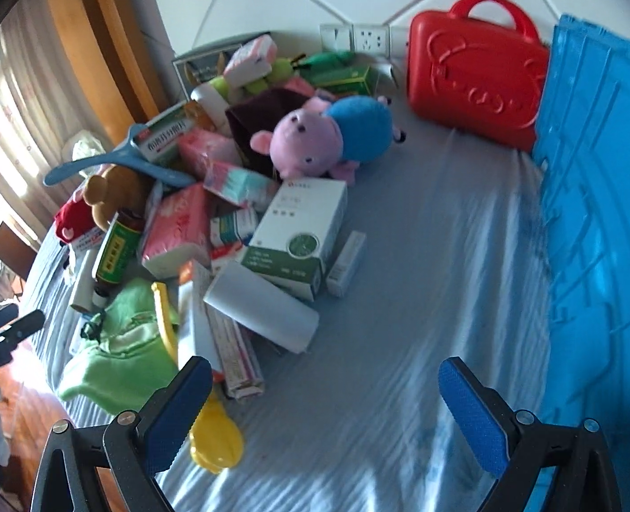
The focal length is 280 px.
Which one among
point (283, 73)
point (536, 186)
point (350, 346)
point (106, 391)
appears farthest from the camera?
point (283, 73)

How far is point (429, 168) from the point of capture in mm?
384

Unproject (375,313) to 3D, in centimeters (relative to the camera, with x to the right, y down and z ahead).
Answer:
(6.1, 5.8, 27.0)

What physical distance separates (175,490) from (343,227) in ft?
1.208

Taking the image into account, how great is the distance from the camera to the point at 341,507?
0.544 feet

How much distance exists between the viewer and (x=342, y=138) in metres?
0.317

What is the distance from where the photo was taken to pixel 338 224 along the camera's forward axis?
0.299 metres

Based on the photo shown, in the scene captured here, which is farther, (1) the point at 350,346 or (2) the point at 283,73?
(2) the point at 283,73

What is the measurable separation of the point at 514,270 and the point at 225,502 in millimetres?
411

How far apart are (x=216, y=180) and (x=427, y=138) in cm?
36.0

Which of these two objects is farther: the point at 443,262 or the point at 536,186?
the point at 536,186

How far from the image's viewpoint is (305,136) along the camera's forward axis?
0.274 meters

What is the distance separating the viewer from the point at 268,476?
19.0cm

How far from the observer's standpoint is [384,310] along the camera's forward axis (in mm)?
270

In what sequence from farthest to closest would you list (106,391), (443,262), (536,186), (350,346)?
(536,186) > (443,262) > (350,346) > (106,391)

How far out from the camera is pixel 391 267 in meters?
0.297

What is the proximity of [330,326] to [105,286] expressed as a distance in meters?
0.324

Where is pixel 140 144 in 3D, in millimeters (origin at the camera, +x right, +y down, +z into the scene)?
(-283, -187, 355)

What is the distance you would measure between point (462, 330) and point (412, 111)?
1.440 ft

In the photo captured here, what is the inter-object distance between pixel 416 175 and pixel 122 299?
450 mm

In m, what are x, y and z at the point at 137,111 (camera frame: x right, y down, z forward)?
(-0.668, -0.556, 0.770)

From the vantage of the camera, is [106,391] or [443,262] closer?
[106,391]

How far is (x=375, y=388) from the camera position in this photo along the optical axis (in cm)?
22.8
